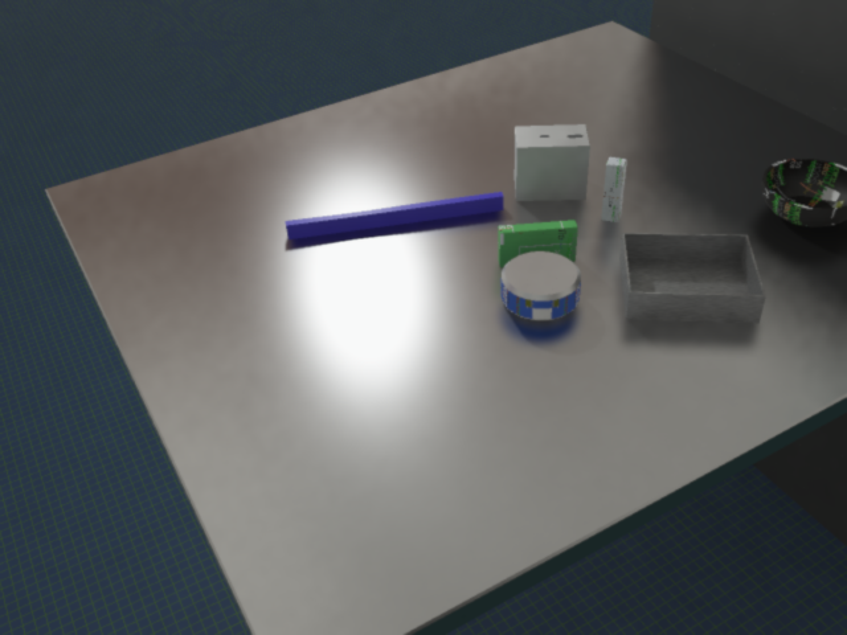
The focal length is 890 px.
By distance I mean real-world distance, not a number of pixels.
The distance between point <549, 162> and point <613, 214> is 10.1 cm.
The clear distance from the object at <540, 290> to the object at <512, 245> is 1.8 cm.
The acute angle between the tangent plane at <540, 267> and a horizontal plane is 0 degrees.
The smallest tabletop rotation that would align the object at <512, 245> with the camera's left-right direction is 3 degrees.
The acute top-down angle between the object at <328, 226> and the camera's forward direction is 83 degrees.
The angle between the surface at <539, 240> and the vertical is 0 degrees.
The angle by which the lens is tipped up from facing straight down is 50 degrees.
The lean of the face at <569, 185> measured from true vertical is 0 degrees.
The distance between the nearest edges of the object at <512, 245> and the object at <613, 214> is 8.0 cm.
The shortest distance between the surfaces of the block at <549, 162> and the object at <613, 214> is 3.6 cm.
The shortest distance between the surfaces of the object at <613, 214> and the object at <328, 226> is 12.0 cm.
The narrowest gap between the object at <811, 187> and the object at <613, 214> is 16.3 cm.
